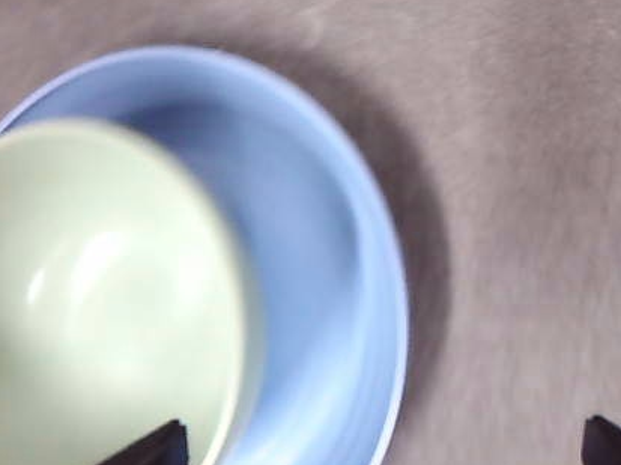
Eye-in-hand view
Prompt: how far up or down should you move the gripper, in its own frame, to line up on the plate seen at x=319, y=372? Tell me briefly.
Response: You'd move 4.7 cm down.

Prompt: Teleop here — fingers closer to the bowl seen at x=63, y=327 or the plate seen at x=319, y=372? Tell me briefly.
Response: That would be the plate.

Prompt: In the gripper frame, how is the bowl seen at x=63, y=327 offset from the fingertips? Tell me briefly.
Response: It's 13.0 cm left, 4.7 cm down and 14.6 cm forward.

